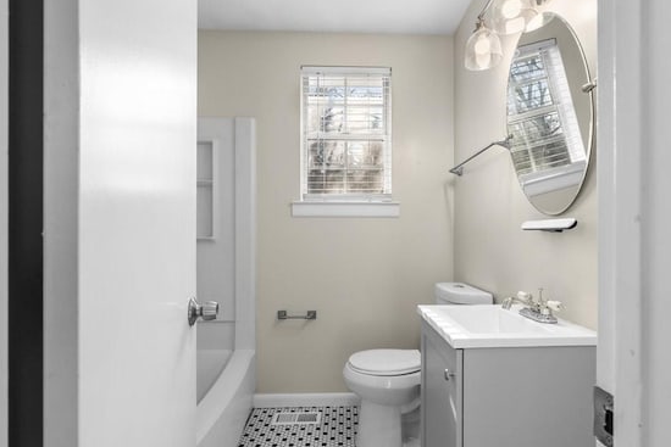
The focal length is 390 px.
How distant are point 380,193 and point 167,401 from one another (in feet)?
6.45

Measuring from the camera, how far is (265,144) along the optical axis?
2.55 meters

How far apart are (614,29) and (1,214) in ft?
2.18

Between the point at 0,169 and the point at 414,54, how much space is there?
2531 millimetres

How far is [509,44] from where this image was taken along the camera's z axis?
1735 mm

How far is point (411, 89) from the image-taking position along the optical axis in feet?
8.34

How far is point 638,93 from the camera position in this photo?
363mm

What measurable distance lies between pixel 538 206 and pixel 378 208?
117cm

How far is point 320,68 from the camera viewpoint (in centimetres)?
255

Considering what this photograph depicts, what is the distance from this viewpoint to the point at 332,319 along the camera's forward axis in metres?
2.51

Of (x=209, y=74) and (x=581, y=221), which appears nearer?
(x=581, y=221)

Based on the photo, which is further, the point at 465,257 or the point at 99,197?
the point at 465,257

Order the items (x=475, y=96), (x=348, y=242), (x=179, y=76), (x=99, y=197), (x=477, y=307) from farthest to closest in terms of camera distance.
(x=348, y=242) → (x=475, y=96) → (x=477, y=307) → (x=179, y=76) → (x=99, y=197)

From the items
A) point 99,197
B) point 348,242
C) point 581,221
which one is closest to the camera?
point 99,197

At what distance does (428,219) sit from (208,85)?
1690 millimetres

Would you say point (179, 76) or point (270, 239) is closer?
point (179, 76)

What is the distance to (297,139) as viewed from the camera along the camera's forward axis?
255 cm

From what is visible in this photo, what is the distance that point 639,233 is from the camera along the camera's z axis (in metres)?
0.37

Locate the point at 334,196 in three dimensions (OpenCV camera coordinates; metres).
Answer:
(0.00, -0.18, 2.56)

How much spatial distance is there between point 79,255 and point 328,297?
82.9 inches

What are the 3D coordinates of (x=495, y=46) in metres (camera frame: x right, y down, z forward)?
(0.67, -0.73, 1.58)

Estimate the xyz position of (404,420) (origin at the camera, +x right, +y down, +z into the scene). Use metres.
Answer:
(0.39, 1.11, 2.13)

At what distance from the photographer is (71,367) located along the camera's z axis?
1.50 feet
